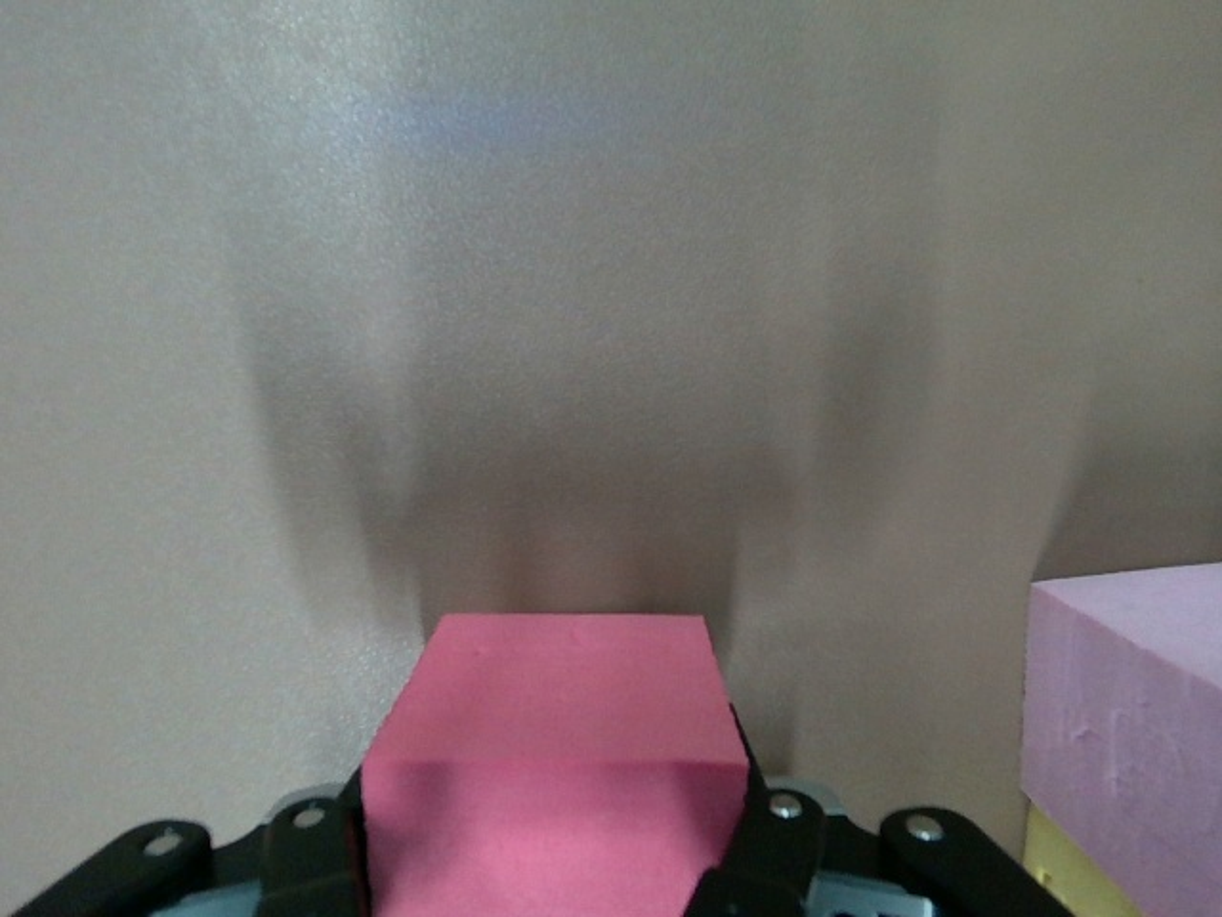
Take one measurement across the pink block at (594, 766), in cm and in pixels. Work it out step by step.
Real size ≈ 5.7 cm
Opposite edges: (363, 766), (745, 766)
Size in the image = 745 - 363 = 382 px
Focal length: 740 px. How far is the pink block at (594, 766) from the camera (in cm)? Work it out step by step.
Depth = focal length * real size / size in the image = 740 * 5.7 / 382 = 11.0 cm
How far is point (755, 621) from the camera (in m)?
0.18
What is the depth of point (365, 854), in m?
0.12
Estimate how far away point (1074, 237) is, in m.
0.17
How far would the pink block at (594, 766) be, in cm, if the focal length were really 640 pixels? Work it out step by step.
Depth = focal length * real size / size in the image = 640 * 5.7 / 382 = 9.5 cm
